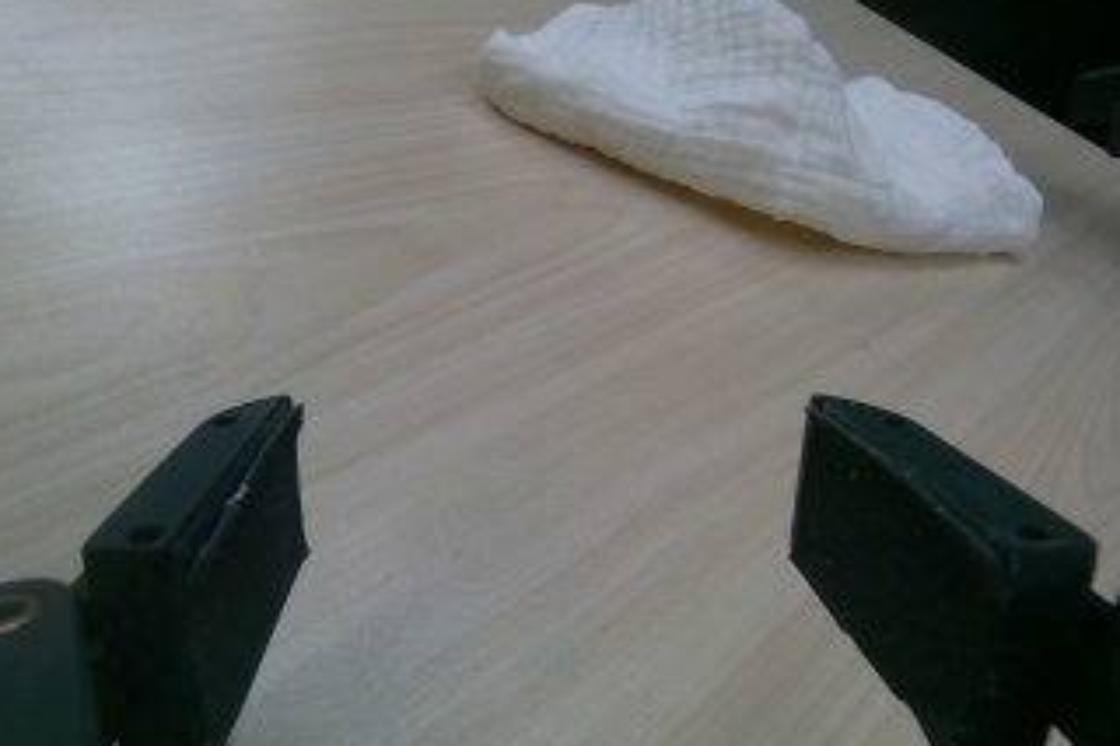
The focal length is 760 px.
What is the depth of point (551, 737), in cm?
13.9
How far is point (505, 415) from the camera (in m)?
0.190
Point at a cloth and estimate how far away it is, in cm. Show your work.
Position in the image: (764, 117)
Edges: (735, 206), (804, 22)
Size in pixels = sqrt((804 - 735)**2 + (206 - 22)**2) = 197 px
True size ~ 6.8 cm
Distance from the camera = focal length * true size / size in pixels = 760 * 6.8 / 197 = 26.2 cm
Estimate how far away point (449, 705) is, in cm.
13.8
